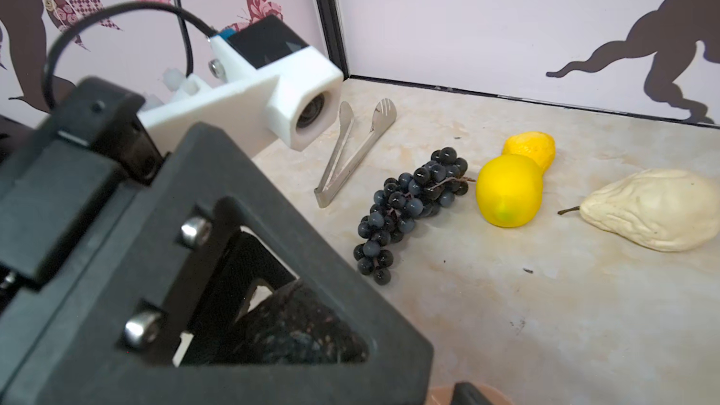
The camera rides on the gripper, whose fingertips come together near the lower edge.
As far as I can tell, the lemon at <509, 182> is 315 mm from the camera.
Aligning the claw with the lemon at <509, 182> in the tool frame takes 184 mm to the right and 25 mm down.
